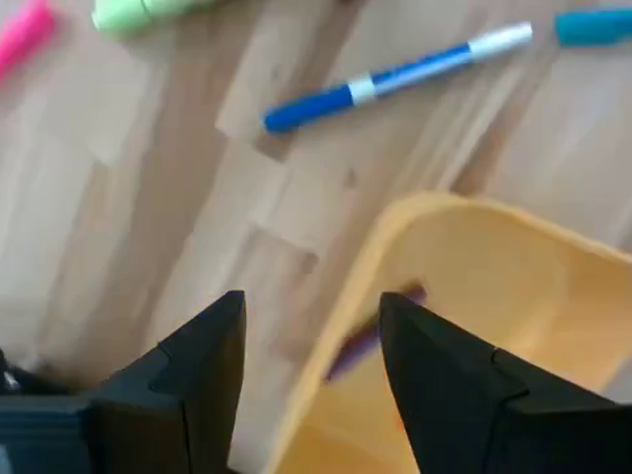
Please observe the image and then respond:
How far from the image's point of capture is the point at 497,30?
22.2 centimetres

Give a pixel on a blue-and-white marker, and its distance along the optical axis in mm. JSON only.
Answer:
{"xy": [396, 79], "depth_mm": 219}

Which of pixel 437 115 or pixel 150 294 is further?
pixel 150 294

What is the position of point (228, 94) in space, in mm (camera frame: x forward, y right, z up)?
(230, -48, 78)

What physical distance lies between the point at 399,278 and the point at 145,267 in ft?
0.519

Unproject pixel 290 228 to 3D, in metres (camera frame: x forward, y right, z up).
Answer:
(0.254, -0.016, 0.005)

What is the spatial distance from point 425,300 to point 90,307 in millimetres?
217

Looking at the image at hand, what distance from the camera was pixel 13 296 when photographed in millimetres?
269

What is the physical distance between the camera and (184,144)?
0.238 m

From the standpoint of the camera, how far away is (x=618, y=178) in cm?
24.4

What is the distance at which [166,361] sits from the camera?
66mm

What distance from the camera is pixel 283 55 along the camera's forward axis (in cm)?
22.4

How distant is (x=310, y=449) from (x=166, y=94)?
0.231m

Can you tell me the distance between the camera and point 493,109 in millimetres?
233

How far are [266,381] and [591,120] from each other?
24.4 centimetres

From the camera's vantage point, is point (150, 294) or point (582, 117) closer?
point (582, 117)

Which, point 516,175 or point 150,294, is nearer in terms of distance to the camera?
point 516,175

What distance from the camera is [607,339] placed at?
226 millimetres
